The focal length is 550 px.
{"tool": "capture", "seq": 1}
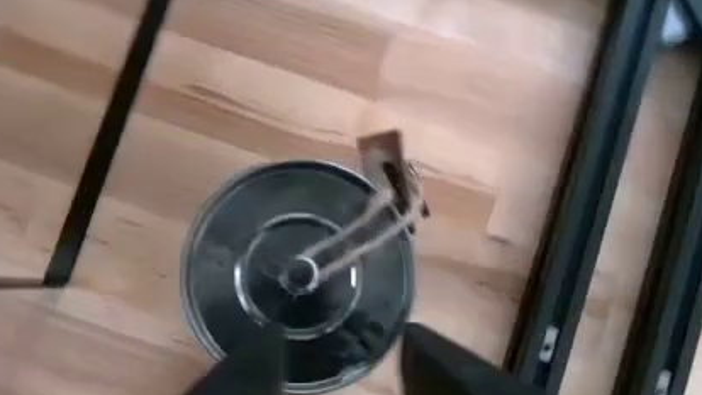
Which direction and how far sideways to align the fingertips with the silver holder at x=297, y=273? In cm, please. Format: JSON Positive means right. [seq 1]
{"right_cm": -1.2}
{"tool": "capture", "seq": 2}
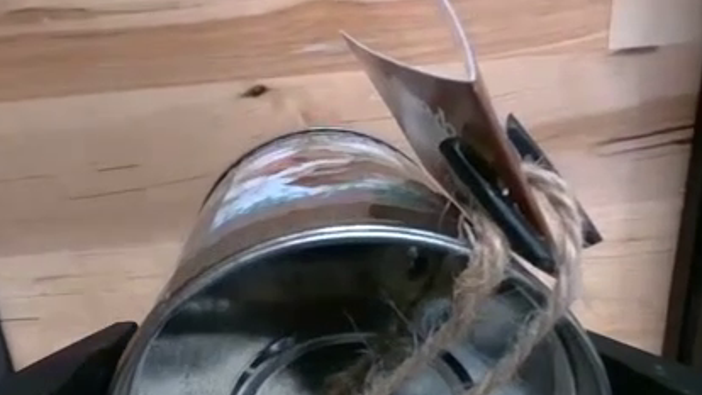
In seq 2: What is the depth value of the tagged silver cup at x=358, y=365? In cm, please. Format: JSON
{"estimate_cm": 8.4}
